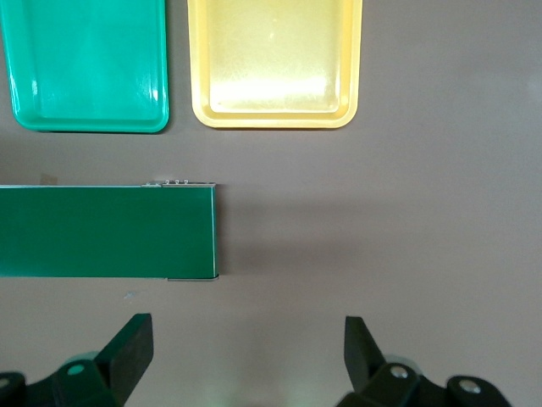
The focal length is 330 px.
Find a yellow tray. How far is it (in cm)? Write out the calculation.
Location: (271, 59)
Opposite edges: (190, 64), (359, 64)
Apparent span = 359 - 190 = 169 px
Real span: about 26.5 cm
Depth = focal length * real span / apparent span = 330 * 26.5 / 169 = 51.7 cm
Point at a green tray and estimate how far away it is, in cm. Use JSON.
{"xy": [85, 68], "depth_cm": 53.6}
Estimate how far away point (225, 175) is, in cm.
57.1
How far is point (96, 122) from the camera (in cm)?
54.3
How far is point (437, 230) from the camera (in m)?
0.590
